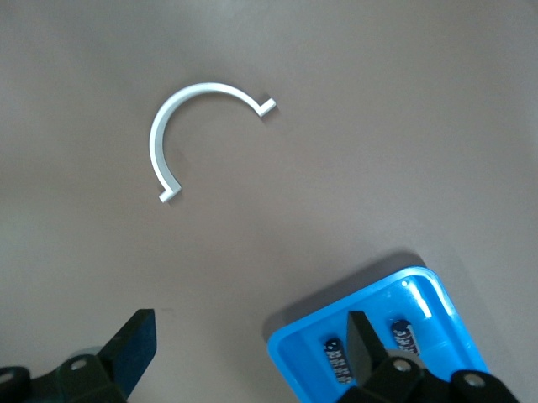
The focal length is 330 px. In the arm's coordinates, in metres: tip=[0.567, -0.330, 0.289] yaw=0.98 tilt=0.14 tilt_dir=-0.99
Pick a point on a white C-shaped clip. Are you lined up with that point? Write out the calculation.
White C-shaped clip: at (171, 107)
Where the gripper would land: (276, 203)
Gap right in the image: about -0.133 m
Gap up in the image: about 0.131 m
Image right, in the arm's axes = (cos(yaw), sin(yaw)) = (cos(0.98), sin(0.98)) = (0.557, 0.830)
Image up, in the arm's axes = (-sin(yaw), cos(yaw)) = (-0.830, 0.557)
Move = gap right * image right + gap up * image up = -0.133 * (0.557, 0.830) + 0.131 * (-0.830, 0.557) = (-0.183, -0.037) m
Goal = tip + move = (0.567, -0.330) + (-0.183, -0.037) = (0.384, -0.367) m
Length of the move = sqrt((-0.183)^2 + (-0.037)^2) = 0.187 m
Lined up (within 0.02 m)? 0.187 >= 0.02, so no
